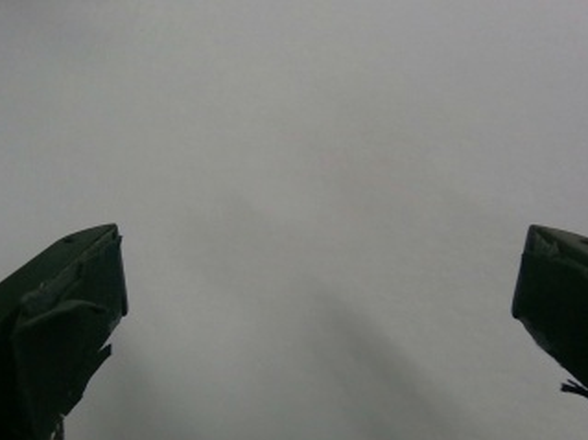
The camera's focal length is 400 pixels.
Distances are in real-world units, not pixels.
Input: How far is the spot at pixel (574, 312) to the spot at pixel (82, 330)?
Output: about 8.9 centimetres
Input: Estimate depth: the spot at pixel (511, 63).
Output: about 22.0 centimetres
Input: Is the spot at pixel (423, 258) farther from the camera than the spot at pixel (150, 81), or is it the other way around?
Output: the spot at pixel (150, 81)
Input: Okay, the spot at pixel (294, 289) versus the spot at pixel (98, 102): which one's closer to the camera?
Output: the spot at pixel (294, 289)
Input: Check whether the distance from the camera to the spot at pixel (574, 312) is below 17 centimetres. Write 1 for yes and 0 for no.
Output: 1
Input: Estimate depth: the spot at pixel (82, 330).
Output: about 6.9 centimetres
